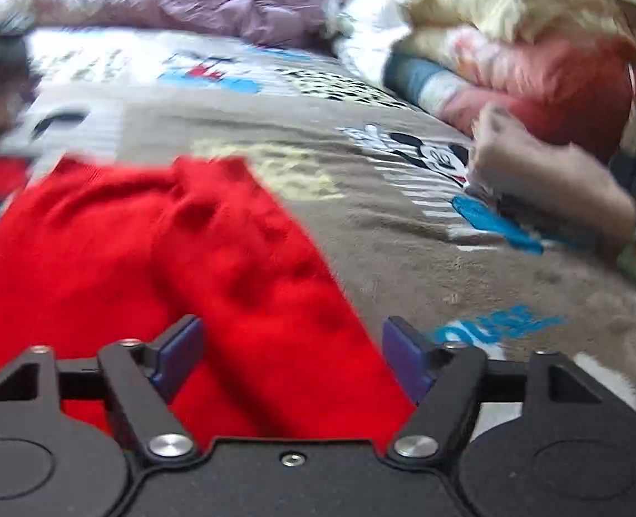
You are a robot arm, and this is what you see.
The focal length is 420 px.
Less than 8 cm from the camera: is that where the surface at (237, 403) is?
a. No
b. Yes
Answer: a.
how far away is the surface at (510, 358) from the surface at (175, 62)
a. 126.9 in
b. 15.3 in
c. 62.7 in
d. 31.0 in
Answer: d.
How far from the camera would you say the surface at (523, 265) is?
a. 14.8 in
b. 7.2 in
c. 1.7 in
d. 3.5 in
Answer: a.
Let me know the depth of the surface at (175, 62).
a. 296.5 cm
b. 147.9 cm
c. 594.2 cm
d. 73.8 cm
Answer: d.
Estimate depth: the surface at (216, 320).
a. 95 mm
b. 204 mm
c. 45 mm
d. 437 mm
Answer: b.
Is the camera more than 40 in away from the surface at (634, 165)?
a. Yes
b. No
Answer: b.
